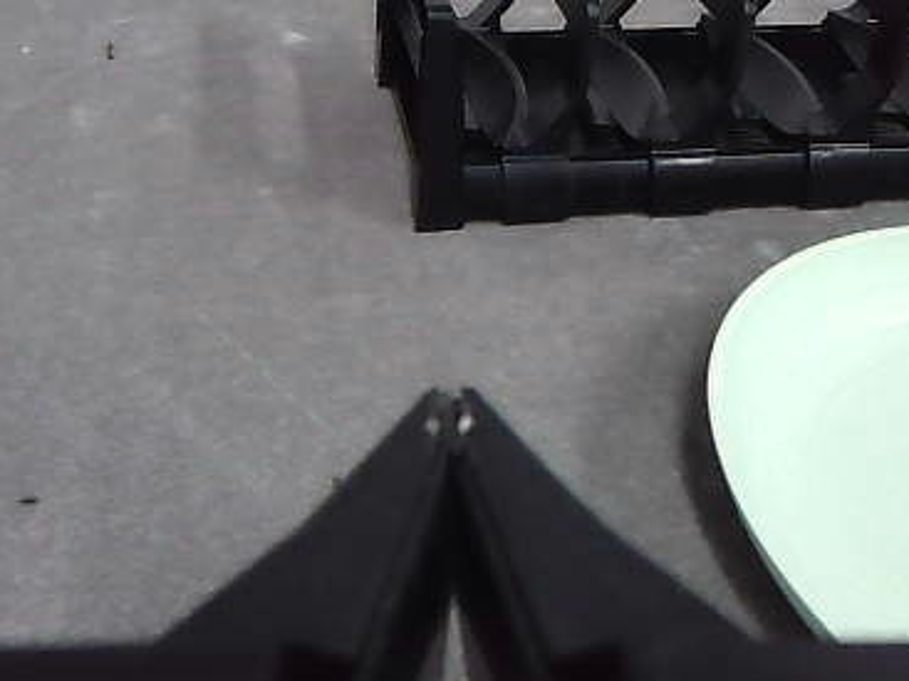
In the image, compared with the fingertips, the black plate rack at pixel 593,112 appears higher.
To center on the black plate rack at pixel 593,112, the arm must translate right.
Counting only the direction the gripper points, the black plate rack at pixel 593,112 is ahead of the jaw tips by 0.265 m.
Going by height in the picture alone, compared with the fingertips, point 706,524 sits lower.
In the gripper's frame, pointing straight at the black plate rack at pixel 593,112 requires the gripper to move down.
